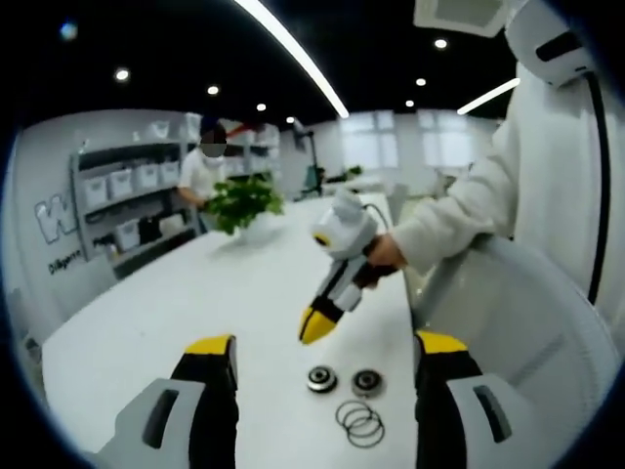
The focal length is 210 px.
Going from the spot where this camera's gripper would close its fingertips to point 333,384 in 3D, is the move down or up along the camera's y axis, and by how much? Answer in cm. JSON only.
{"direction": "down", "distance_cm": 13.8}

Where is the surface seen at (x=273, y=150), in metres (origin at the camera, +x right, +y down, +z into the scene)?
(-1.068, -2.046, 4.396)

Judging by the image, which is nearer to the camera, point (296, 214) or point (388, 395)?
point (388, 395)

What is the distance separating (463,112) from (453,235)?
588.7cm

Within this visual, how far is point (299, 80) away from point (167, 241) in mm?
3667

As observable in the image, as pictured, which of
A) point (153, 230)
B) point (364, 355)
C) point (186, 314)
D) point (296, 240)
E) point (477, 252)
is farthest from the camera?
point (153, 230)

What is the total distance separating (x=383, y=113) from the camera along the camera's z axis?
441.4cm

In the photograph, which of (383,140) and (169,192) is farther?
(383,140)

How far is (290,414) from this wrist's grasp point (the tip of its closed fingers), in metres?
0.190

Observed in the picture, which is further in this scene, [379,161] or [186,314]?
[379,161]

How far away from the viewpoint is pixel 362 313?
38.0cm

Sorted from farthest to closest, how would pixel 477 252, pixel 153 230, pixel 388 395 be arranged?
1. pixel 153 230
2. pixel 477 252
3. pixel 388 395

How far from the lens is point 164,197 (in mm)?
2224

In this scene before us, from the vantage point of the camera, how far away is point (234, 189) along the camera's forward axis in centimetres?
81.8

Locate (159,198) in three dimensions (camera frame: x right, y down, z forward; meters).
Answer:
(-2.168, -0.553, 2.147)

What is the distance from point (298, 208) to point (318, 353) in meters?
1.375

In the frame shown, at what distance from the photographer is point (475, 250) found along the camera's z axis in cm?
25.0

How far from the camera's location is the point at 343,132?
488.0 centimetres

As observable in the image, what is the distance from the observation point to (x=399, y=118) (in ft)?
14.188

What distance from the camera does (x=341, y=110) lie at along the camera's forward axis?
4.366 meters

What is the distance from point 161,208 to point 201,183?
145.7 centimetres

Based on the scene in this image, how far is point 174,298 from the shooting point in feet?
1.649

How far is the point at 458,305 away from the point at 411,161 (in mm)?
5184

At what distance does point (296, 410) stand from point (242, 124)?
183.24 inches

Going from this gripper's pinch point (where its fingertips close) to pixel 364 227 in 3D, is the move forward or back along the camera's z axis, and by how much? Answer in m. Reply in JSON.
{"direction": "forward", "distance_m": 0.135}

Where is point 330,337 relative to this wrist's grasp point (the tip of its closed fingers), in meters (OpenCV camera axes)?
(0.014, 0.112, 0.218)

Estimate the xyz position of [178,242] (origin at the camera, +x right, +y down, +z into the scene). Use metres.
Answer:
(-1.973, 0.042, 2.399)
